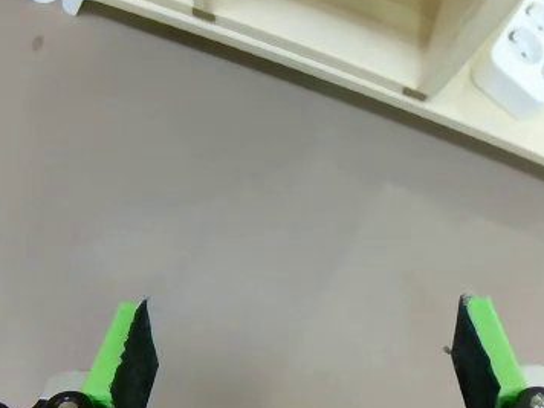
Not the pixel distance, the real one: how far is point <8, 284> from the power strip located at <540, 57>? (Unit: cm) 50.1 cm
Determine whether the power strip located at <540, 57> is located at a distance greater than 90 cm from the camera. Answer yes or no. no
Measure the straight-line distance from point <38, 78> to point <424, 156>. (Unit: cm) 36.9 cm
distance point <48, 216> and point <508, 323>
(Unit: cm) 42.1 cm
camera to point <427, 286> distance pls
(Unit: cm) 47.1 cm
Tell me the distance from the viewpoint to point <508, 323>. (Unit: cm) 47.0 cm
